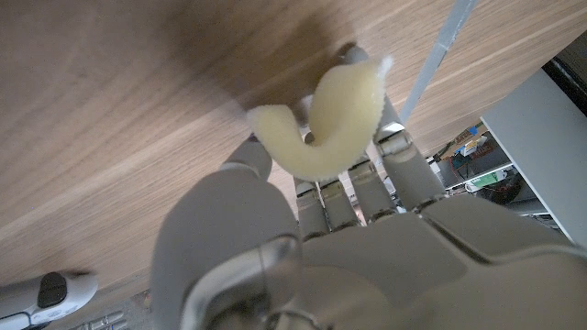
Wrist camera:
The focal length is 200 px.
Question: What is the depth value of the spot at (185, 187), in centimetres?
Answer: about 19.6 cm

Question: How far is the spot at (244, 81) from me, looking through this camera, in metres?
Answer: about 0.114 m

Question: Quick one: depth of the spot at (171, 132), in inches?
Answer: about 5.0 in

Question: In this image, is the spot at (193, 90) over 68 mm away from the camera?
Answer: yep

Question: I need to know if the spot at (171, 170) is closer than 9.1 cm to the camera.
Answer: nope

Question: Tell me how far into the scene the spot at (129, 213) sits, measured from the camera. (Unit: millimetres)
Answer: about 198 mm

